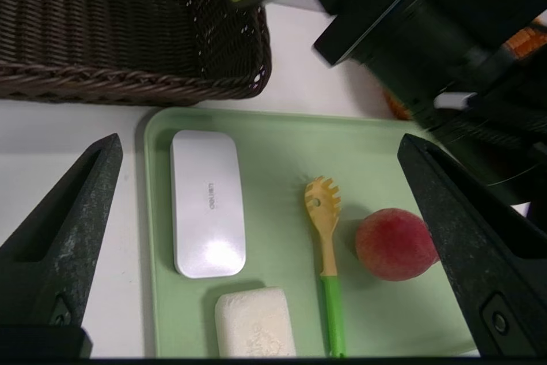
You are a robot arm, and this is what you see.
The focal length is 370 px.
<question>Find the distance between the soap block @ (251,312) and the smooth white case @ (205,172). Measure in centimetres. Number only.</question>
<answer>12.3</answer>
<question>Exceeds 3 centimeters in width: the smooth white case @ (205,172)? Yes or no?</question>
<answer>yes</answer>
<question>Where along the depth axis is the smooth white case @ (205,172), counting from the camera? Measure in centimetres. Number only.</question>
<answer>33.0</answer>
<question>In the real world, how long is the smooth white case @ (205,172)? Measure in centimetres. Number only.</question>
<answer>12.9</answer>
